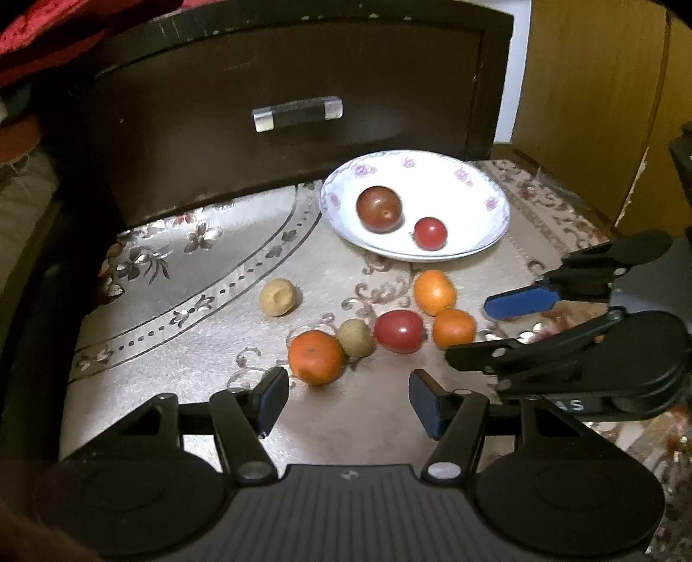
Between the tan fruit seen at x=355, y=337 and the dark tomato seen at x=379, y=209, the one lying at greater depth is the dark tomato.
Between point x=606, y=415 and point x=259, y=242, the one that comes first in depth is point x=606, y=415.
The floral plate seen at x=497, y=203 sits twenty-eight centimetres from the camera.
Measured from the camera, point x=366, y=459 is seventeen centimetres away.
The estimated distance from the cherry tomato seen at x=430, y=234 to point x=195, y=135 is twenty-five centimetres.
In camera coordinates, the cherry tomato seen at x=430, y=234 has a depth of twenty-six centimetres.
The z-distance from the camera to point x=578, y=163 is sixty-two centimetres.
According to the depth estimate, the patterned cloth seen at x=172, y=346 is twenty-two centimetres from the camera.
